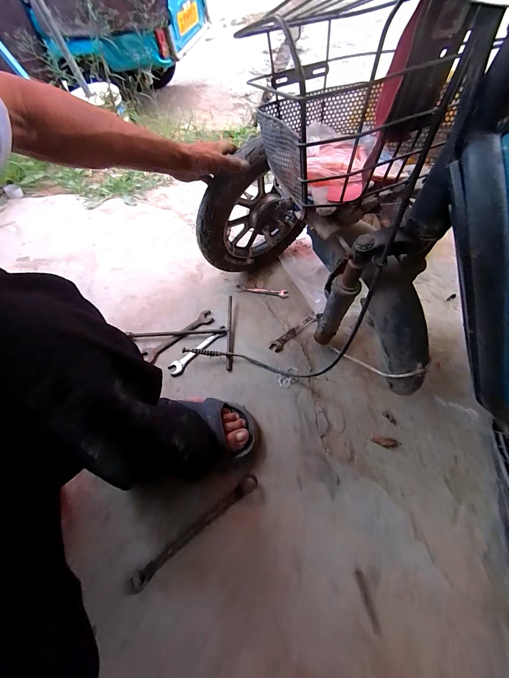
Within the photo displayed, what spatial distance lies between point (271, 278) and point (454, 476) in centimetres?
55.6

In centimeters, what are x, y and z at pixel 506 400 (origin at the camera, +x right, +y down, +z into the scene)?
(35.0, 7.5, 42.9)

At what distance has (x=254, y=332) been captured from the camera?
2.268 feet

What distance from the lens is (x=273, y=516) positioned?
1.700 ft

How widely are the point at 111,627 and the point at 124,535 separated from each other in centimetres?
9.5

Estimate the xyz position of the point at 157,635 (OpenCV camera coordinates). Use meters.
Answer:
(-0.129, 0.380, 0.450)

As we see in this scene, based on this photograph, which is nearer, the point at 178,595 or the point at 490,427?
the point at 178,595

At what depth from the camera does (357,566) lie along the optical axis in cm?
48.4

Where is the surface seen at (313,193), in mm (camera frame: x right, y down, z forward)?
(88, -223, 401)

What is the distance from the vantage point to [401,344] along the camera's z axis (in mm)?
476

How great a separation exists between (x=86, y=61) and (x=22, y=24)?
28.99 inches

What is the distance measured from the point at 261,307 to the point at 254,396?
0.233 metres

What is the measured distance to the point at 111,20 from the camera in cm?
104.1

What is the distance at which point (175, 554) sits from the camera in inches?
19.39

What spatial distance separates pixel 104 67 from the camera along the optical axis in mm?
1130

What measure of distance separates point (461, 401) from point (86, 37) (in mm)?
2185

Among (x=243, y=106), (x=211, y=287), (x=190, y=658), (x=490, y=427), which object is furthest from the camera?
(x=243, y=106)

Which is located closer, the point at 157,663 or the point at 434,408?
the point at 157,663

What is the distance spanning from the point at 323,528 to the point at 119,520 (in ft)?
1.058

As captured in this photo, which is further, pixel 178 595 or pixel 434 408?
pixel 434 408

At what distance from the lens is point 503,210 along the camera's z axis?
241 mm

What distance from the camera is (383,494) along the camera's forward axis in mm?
519

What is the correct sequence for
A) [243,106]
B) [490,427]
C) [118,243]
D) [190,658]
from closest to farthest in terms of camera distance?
1. [190,658]
2. [490,427]
3. [118,243]
4. [243,106]
